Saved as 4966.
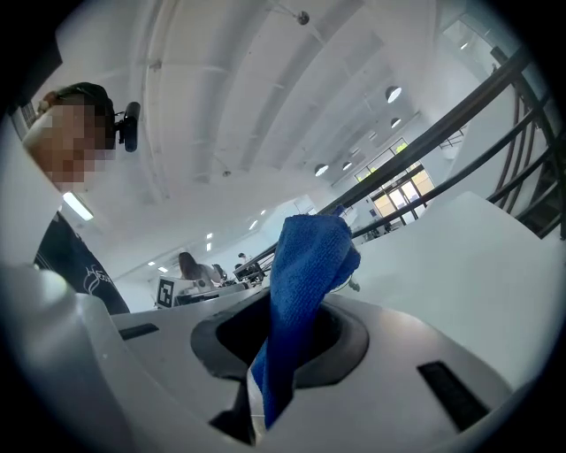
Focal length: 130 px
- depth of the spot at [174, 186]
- Looks like 2.8 metres.
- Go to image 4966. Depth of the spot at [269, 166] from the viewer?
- I'd estimate 4.7 metres.
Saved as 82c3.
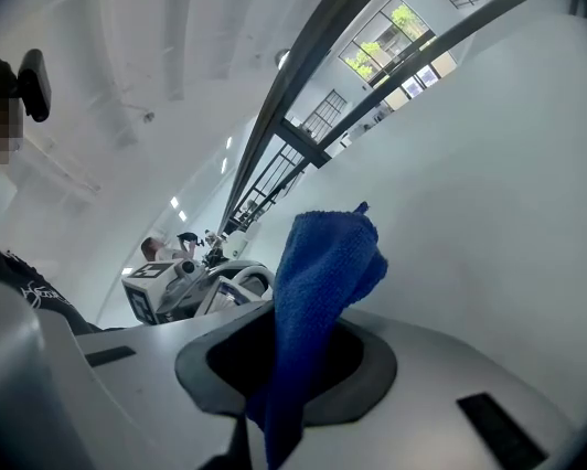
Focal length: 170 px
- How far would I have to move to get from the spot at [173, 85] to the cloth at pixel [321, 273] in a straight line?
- I get 4.6 metres.
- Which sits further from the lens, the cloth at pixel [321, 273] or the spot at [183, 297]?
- The spot at [183, 297] is more distant.
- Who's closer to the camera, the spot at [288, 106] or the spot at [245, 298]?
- I'd say the spot at [245, 298].
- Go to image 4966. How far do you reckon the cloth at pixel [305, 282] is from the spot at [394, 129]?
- Roughly 7.8 metres.
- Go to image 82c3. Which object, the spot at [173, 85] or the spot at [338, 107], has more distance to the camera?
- The spot at [338, 107] is further away.
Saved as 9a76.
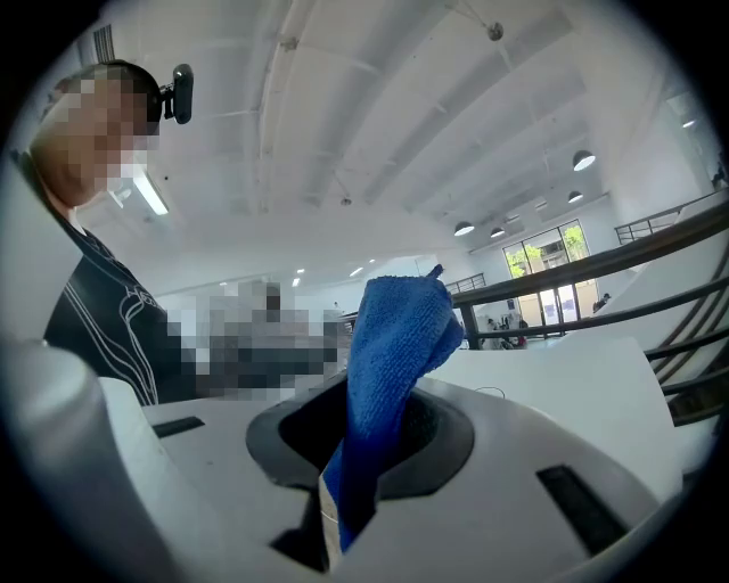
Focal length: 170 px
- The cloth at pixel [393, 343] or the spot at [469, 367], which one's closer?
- Pretty sure it's the cloth at pixel [393, 343].
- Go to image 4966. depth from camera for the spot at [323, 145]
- It's roughly 4.9 metres from the lens.
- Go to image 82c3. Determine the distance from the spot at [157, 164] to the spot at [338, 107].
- 6.0 metres
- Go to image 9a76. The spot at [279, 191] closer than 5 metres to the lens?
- Yes
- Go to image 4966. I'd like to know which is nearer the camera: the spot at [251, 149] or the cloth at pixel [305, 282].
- The cloth at pixel [305, 282], by the look of it.
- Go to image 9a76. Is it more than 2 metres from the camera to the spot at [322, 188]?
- Yes
